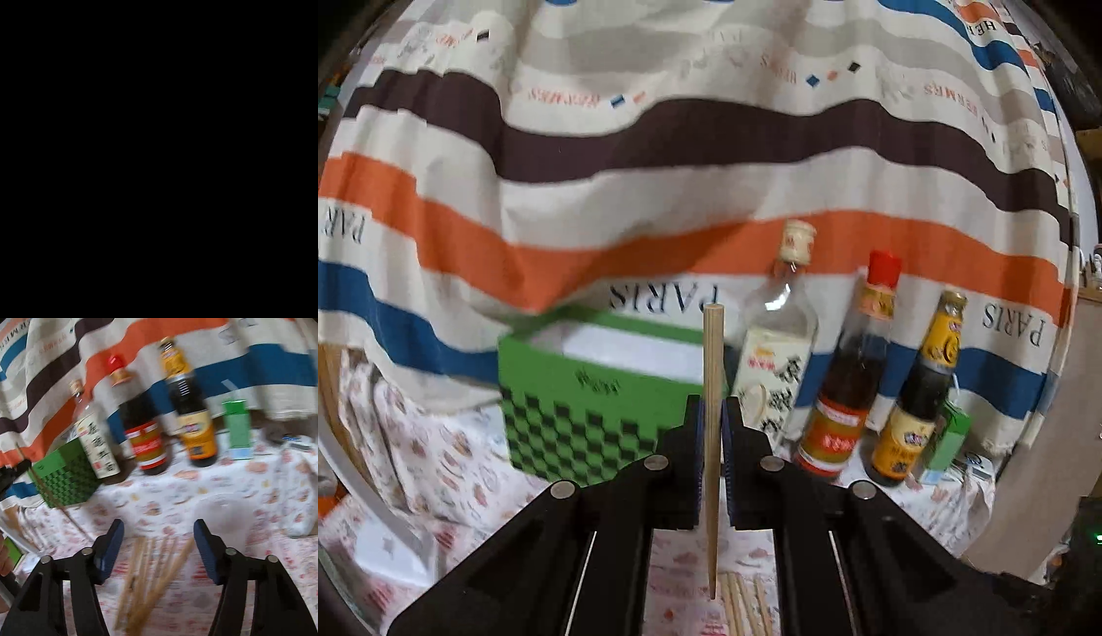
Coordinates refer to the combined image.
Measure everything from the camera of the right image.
What is the depth value of the small green carton at (951, 441), in inches?

Approximately 10.8 inches.

How far from the camera would you say the red-capped dark bottle at (852, 387) is, in inches?

Approximately 10.6 inches.

Distance of the pale label at (779, 362) from the lens, in inches?

Approximately 9.9 inches.

